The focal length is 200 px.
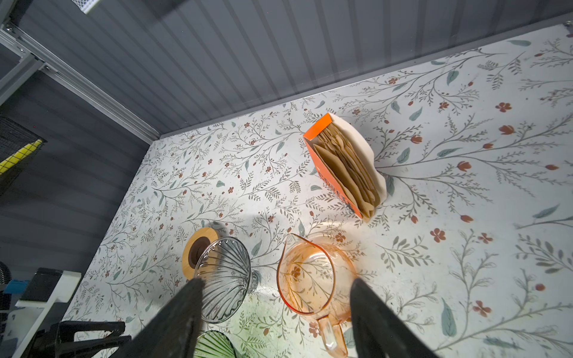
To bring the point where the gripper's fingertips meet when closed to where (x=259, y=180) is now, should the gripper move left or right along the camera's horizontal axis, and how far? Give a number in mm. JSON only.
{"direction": "left", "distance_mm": 38}

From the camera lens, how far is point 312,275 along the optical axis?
31.9 centimetres

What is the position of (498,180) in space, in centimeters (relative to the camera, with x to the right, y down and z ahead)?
(29.4, 0.7, 26.5)

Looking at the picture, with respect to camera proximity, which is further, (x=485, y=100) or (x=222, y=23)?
(x=222, y=23)

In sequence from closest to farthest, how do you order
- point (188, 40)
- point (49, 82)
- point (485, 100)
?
1. point (485, 100)
2. point (188, 40)
3. point (49, 82)

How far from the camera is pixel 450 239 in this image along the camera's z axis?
0.261 m

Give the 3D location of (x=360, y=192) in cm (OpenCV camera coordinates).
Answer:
(12.4, 2.5, 29.5)

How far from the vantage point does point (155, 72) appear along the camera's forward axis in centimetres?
60.1

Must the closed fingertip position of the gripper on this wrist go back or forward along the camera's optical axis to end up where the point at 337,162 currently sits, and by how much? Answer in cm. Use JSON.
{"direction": "forward", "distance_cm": 18.8}

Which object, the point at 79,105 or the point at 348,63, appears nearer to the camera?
the point at 348,63

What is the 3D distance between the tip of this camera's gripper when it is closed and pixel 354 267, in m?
0.248

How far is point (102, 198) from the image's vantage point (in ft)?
2.312

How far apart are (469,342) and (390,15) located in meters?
0.482

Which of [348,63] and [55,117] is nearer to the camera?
[348,63]

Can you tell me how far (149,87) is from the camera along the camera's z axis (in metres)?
0.655

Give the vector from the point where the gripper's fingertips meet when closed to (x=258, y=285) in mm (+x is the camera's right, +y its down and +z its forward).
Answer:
(-31, 132, 259)

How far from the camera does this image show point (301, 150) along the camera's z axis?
0.446 m

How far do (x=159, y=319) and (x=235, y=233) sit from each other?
371 mm

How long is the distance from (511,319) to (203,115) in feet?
2.635

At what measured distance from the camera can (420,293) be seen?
251mm

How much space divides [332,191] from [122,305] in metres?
0.559

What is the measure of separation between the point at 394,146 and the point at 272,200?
0.247 m

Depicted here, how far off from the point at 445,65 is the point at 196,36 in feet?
1.757

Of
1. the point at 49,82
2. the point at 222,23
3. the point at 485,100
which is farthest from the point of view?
the point at 49,82

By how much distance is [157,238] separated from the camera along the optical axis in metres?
0.540

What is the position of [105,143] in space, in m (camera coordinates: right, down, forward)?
(-0.616, -0.107, 0.725)

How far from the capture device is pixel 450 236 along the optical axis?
263 mm
